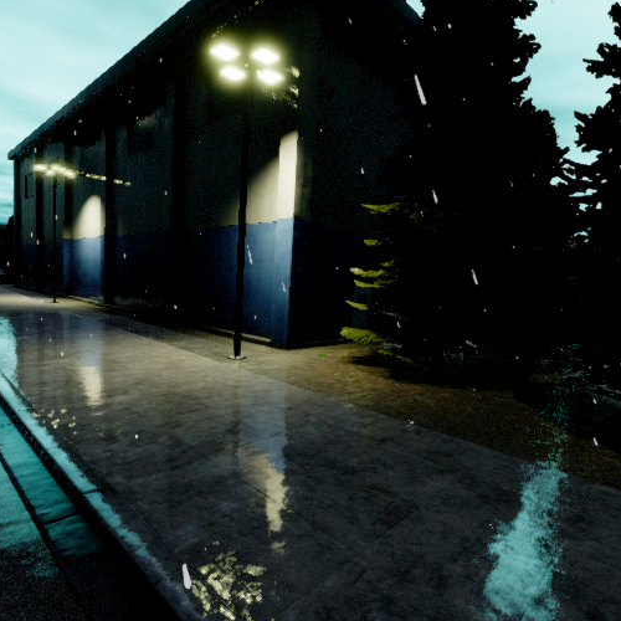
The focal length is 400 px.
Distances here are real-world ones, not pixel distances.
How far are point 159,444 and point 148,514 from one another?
1951 mm

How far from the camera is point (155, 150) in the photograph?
2487 cm

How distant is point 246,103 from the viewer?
1333 cm

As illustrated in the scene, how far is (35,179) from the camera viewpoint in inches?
1713

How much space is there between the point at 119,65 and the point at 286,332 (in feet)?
72.3

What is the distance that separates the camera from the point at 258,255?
17.9 metres

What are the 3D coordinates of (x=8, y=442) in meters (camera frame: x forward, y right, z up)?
(6.67, -4.83, -2.13)

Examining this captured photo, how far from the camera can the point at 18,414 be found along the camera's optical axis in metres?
7.34

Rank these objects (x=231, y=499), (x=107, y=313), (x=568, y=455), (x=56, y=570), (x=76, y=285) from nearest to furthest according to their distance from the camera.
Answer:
(x=56, y=570), (x=231, y=499), (x=568, y=455), (x=107, y=313), (x=76, y=285)

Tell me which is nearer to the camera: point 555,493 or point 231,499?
point 231,499

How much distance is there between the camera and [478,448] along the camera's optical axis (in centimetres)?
657

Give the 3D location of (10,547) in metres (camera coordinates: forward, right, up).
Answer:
(4.32, -3.11, -2.47)

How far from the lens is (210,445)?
637cm

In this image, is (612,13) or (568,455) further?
(612,13)

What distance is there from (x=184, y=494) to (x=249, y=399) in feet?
12.9

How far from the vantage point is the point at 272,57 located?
12.8 metres

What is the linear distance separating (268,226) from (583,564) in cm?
1554

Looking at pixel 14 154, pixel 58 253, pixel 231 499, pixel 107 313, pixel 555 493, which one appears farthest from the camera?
pixel 14 154

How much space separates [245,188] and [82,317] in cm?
1359

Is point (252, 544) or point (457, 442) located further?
point (457, 442)

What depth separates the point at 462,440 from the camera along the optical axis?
22.7 ft

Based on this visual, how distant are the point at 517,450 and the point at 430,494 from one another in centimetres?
288

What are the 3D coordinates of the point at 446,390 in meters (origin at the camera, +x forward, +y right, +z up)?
(10.83, 3.81, -2.24)
